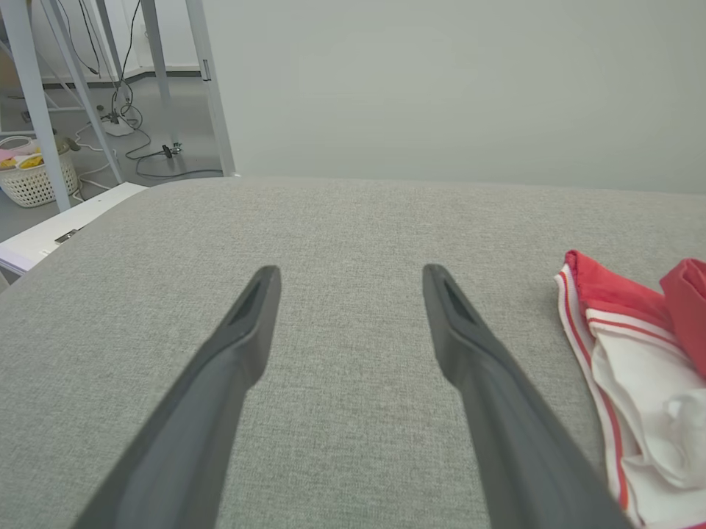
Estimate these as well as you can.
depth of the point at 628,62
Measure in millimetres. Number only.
506
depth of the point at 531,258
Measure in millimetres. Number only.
296
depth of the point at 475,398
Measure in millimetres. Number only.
75
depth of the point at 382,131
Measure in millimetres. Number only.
628
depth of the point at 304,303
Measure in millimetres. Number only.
258
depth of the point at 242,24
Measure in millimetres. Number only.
553
